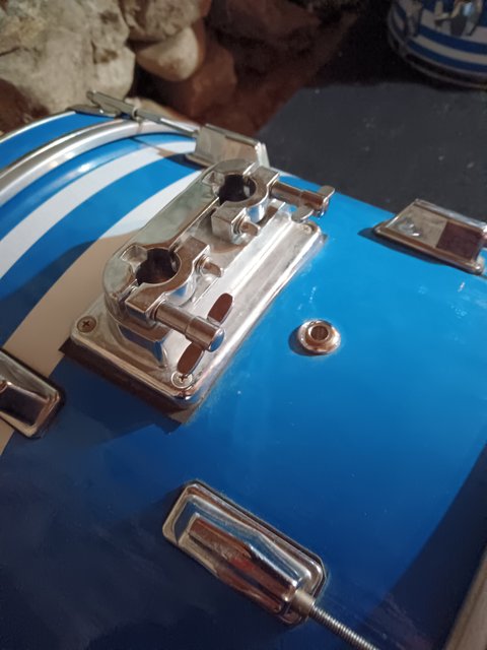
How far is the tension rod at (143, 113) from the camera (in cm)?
41.1
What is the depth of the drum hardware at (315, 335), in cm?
25.8
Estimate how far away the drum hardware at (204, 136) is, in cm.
40.2
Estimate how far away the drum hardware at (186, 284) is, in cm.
26.5
